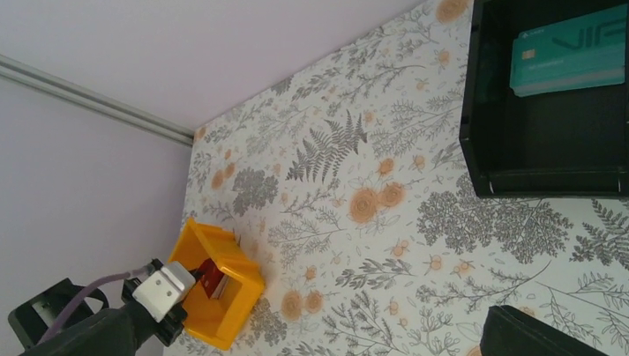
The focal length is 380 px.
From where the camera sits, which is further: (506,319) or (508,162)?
(508,162)

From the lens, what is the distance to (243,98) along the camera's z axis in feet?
2.457

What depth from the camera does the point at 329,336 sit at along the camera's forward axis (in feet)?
1.501

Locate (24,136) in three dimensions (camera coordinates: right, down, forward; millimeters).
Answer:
(-512, -74, 649)

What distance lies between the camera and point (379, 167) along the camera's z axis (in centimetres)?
48.0

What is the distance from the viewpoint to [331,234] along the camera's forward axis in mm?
503

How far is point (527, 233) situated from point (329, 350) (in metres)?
0.260

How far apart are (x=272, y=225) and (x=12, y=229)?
43.7cm

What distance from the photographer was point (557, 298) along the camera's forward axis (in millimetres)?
314

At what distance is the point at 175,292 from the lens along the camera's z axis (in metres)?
0.456

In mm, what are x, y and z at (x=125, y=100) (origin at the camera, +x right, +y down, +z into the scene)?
(-385, -157, 763)

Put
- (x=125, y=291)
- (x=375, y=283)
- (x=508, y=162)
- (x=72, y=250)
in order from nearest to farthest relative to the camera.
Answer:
(x=508, y=162), (x=375, y=283), (x=125, y=291), (x=72, y=250)

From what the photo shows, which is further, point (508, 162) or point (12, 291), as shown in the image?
point (12, 291)

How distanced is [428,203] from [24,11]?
0.621 meters

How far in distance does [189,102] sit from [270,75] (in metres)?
0.201

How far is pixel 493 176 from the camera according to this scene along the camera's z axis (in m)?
0.334

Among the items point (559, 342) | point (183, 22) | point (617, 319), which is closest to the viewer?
point (559, 342)

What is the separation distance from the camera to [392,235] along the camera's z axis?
1.441 feet

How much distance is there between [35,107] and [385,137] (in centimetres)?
63.1

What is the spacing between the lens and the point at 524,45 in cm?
37.5

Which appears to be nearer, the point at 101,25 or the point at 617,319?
the point at 617,319

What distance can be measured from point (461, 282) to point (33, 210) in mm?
686

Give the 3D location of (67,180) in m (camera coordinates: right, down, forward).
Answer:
(-0.459, 0.004, 0.685)
